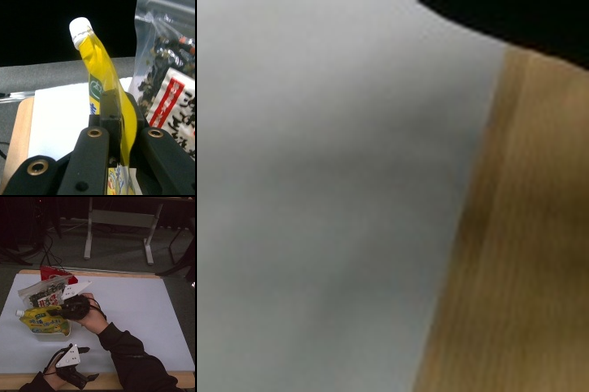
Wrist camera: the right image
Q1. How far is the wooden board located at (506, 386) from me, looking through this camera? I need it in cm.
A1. 21.0 cm.

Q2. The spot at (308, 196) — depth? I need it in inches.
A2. 8.8 in.

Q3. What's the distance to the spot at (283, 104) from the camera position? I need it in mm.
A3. 257 mm.

